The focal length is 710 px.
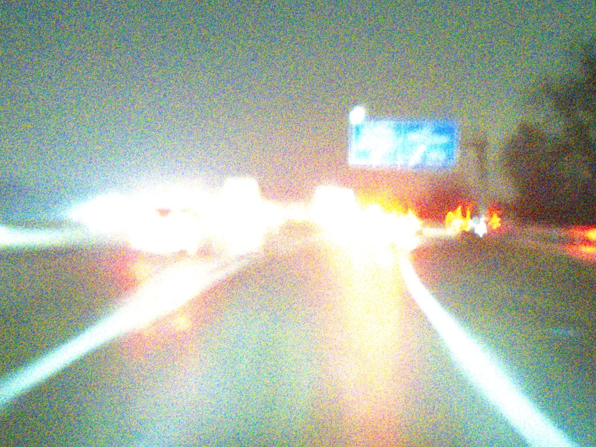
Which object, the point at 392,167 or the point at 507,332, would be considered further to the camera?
the point at 392,167

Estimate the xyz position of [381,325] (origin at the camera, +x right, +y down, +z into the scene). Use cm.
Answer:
(116, 135, 984)

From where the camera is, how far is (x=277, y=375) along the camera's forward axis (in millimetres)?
6800

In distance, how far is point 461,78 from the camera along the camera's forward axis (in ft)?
175

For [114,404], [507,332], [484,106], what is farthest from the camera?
[484,106]

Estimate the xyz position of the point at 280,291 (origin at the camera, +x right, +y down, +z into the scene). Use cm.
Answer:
(-34, 128, 1406)

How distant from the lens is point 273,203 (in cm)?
5491

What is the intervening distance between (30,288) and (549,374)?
1061cm

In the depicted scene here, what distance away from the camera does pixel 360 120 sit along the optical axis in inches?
2163

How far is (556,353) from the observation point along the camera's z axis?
8086 millimetres

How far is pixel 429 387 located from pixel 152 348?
10.9 ft

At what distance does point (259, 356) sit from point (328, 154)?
48.0 metres

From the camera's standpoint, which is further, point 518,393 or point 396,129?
point 396,129

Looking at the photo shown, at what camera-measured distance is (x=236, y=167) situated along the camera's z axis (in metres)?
54.8

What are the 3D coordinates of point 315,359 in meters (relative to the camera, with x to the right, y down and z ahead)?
(0.19, 1.39, 7.66)

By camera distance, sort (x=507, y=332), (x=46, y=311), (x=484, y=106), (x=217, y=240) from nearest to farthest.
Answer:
(x=507, y=332) < (x=46, y=311) < (x=217, y=240) < (x=484, y=106)

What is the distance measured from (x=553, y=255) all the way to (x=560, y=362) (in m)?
16.3

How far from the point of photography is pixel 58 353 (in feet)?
25.8

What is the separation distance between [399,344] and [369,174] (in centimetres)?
4688

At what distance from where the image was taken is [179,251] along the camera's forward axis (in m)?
21.5

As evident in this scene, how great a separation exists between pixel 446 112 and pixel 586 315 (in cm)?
4462

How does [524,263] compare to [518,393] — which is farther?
[524,263]

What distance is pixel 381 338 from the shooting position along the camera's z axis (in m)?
8.77
